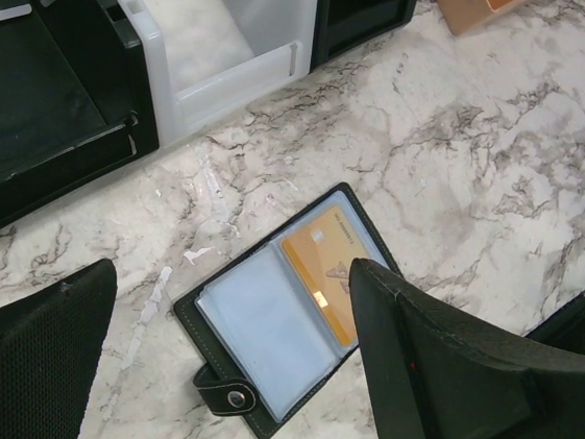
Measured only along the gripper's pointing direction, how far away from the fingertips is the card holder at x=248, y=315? The forward distance from the fingertips along the tool axis to the card holder at x=248, y=315 is 0.048 m.
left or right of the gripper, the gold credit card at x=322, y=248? Aligning the TCP with the gold credit card at x=322, y=248 requires a shift to the right.
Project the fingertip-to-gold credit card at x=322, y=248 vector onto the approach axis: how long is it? Along the gripper's pointing direction, the gold credit card at x=322, y=248 lies ahead of the fingertips by 0.099 m.
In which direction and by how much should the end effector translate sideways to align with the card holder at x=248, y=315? For the fingers to line up with the card holder at x=248, y=315, the hand should shift 0.004 m right.
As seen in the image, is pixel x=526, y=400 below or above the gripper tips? In the image, pixel x=526, y=400 is below the gripper tips.
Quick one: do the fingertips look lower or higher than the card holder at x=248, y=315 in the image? In the image, the fingertips appear higher than the card holder at x=248, y=315.
